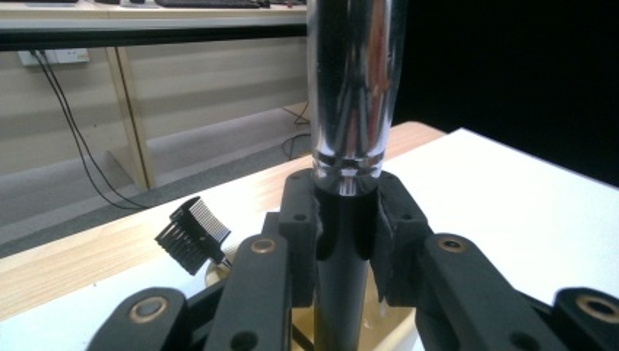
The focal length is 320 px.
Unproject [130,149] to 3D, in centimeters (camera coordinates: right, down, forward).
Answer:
(-72.4, -10.3, 127.0)

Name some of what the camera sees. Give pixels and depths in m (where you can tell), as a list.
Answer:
- small black comb (190, 233): 0.129 m
- brush (351, 88)
- cup (397, 323)

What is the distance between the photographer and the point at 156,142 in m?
1.524

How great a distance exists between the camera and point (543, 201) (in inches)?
16.10

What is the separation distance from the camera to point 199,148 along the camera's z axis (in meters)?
1.669

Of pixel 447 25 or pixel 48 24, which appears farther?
pixel 447 25

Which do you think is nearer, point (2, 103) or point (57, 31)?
point (57, 31)

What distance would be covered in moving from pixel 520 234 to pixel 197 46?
129.7cm

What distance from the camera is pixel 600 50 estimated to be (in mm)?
774

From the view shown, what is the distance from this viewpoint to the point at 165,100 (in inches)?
50.55

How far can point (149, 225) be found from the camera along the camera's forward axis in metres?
0.339

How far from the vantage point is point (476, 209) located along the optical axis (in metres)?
0.381

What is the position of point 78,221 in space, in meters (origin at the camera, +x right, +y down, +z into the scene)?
(-0.902, 0.179, 1.221)

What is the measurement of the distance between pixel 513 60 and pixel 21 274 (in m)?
1.161

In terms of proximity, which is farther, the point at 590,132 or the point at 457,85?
the point at 457,85

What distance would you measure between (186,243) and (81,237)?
0.864 feet

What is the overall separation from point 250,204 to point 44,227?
1.221m

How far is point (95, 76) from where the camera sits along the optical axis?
106.7 cm
